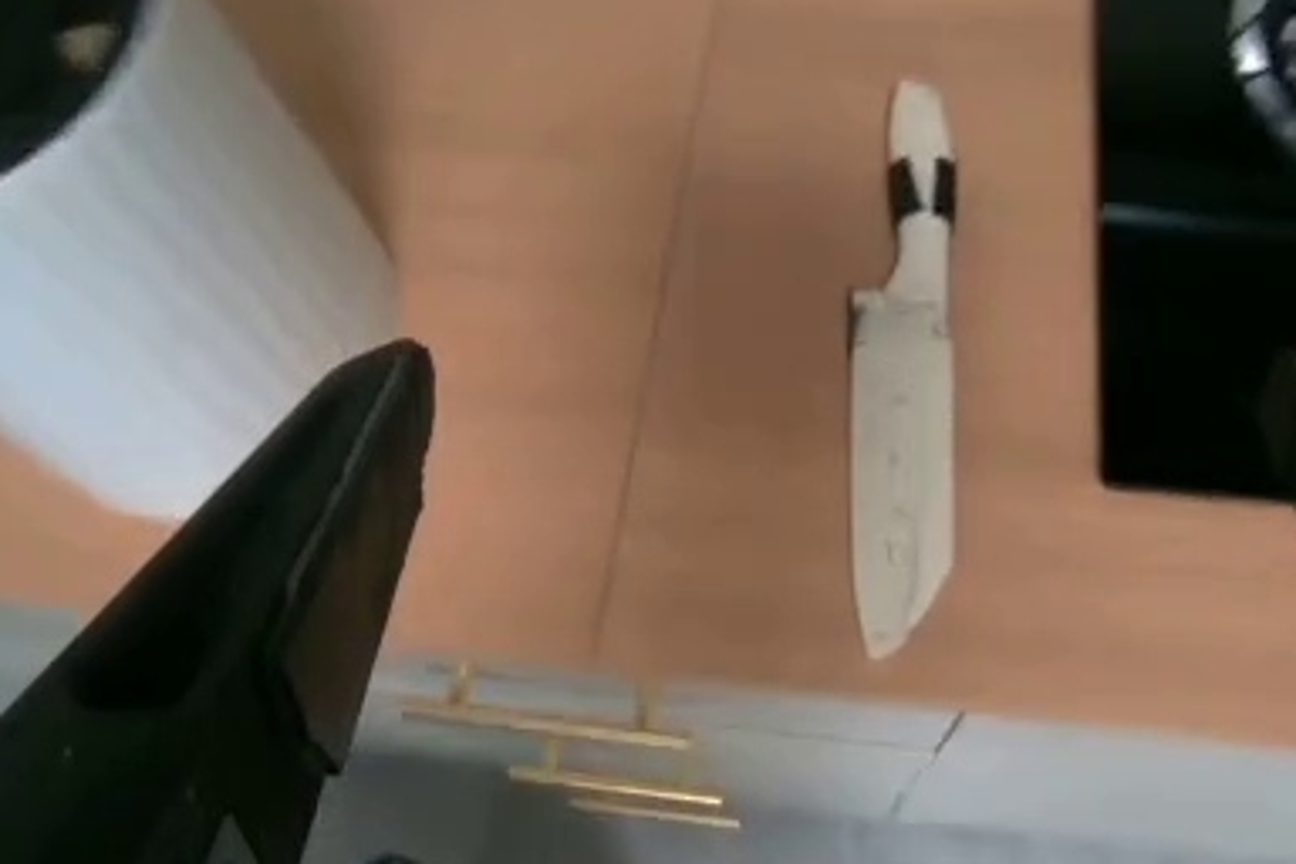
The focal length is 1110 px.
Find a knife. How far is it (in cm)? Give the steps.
Position in the image: (902, 474)
Edges: (852, 371), (953, 371)
Span in the image = 953 - 852 = 101 px
Physical span ≈ 4.2 cm
Distance from the camera = focal length · physical span / span in the image = 1110 · 4.2 / 101 = 46.2 cm
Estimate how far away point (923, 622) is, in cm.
42.7
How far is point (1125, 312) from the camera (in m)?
0.49
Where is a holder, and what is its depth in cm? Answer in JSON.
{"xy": [21, 200], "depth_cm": 28.5}
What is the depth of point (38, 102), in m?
0.30
